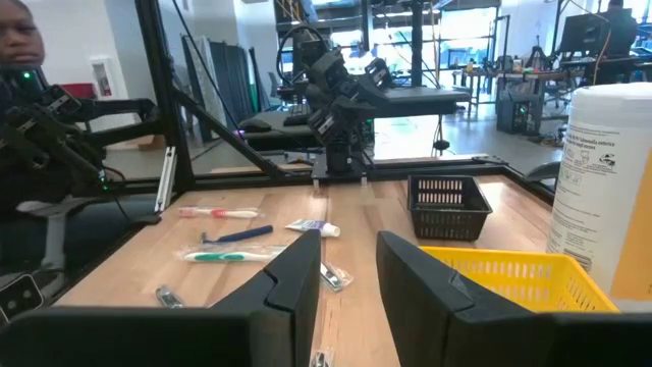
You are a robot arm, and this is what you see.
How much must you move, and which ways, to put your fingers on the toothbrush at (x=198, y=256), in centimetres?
left 19.3, down 20.8 and forward 31.5
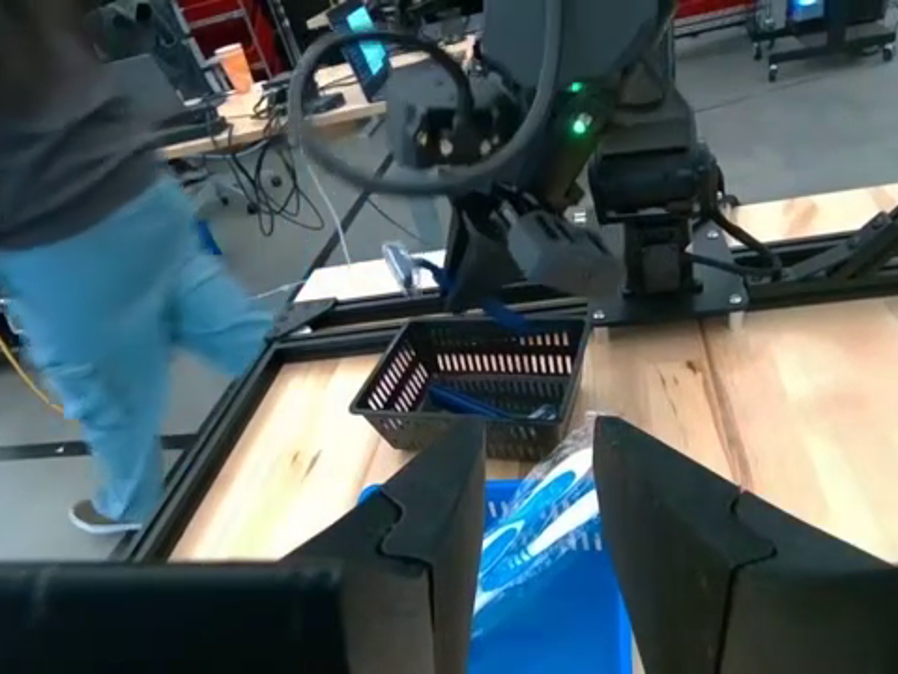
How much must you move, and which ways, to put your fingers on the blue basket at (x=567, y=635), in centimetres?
right 3.1, down 19.7 and forward 14.9
